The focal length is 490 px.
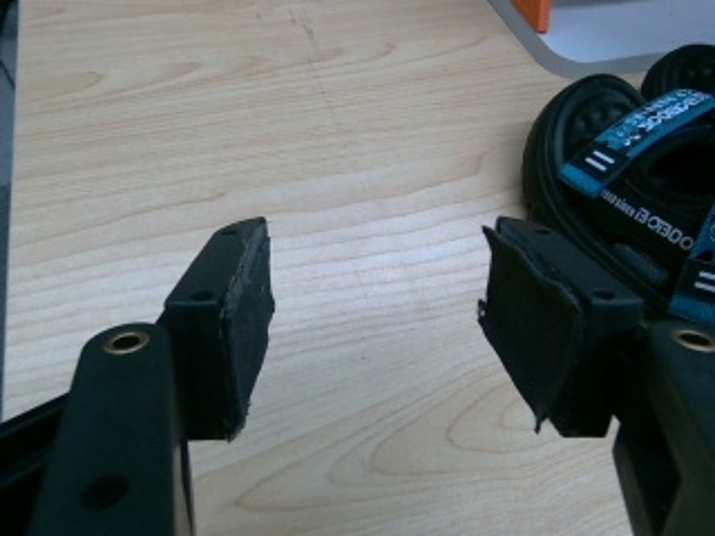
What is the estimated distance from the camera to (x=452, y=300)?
8.15 inches

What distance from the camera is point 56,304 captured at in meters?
0.183

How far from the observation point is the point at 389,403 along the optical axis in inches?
7.08

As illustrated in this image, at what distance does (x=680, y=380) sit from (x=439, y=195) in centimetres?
18.1

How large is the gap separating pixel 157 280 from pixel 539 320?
0.155 meters

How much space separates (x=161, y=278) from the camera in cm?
19.5

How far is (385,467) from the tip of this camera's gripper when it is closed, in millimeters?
95

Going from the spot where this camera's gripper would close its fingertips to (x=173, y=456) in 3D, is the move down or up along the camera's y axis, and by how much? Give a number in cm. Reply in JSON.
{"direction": "down", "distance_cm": 2.6}

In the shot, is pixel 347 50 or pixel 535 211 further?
pixel 347 50

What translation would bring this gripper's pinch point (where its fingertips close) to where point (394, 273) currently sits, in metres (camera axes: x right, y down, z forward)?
(0.013, 0.007, 0.103)

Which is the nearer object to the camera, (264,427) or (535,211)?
(264,427)

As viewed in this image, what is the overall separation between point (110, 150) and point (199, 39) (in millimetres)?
96

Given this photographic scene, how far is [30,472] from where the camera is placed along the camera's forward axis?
6.5 cm

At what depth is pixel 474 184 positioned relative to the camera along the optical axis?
244mm

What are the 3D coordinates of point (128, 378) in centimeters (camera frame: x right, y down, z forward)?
(-3.2, 1.5, 6.6)

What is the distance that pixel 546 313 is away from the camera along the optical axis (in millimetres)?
87

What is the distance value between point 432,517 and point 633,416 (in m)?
0.106

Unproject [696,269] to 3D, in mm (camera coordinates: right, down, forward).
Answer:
(113, 0, 162)

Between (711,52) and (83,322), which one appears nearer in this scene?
(83,322)

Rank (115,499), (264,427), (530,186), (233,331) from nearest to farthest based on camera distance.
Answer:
(115,499)
(233,331)
(264,427)
(530,186)

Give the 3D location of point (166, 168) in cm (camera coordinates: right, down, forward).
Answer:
(-8.9, -4.6, 22.5)

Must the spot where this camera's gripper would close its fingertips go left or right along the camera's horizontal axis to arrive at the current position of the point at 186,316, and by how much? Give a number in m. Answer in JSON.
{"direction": "left", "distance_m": 0.030}

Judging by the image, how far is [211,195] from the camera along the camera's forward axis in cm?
22.0

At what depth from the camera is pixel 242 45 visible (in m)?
0.279

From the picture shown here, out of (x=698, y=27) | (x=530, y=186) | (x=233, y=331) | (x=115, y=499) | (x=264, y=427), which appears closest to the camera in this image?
(x=115, y=499)

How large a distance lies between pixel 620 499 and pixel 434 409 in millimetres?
72

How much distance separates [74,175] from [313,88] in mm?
129
